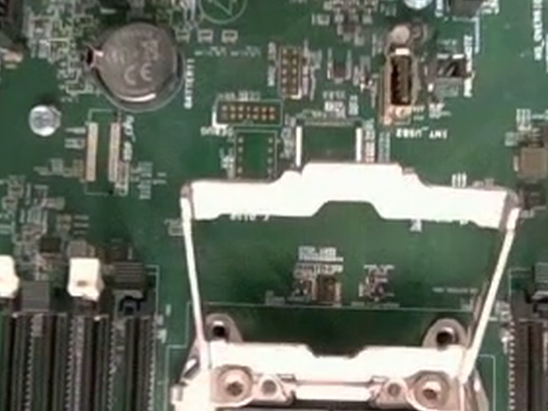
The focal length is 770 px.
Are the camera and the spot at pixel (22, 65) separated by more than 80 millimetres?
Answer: yep
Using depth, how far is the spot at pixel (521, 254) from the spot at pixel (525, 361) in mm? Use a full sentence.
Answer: Between the spot at pixel (521, 254) and the spot at pixel (525, 361), the distance is 26 millimetres.
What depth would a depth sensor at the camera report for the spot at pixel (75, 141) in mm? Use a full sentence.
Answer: The range from the camera to the spot at pixel (75, 141) is 198 millimetres.
